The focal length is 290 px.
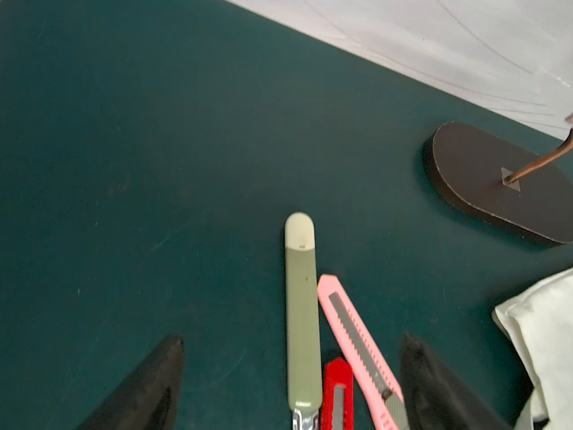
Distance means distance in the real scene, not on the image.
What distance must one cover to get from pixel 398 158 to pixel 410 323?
0.569 ft

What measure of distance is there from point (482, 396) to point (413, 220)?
159 millimetres

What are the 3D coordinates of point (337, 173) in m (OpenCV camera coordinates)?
(0.057, -0.044, 0.324)

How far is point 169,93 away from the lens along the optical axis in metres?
0.313

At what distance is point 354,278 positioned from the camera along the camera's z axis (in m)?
0.286

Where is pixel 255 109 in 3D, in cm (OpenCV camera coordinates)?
(-3.5, -11.3, 32.9)

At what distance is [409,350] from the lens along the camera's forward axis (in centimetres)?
10.0

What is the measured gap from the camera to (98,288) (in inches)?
9.34

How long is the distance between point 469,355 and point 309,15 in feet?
1.390

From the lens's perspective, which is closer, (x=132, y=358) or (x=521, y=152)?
(x=132, y=358)

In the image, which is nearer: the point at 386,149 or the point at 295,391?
the point at 295,391

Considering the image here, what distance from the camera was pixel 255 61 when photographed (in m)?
0.355

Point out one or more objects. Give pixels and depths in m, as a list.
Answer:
- sage knife [302, 320]: 0.250 m

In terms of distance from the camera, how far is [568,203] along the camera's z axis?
35.8 centimetres

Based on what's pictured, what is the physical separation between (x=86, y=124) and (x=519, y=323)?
0.443 meters

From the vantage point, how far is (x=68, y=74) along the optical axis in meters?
0.294

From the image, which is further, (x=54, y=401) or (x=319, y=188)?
(x=319, y=188)

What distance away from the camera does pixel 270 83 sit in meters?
0.348
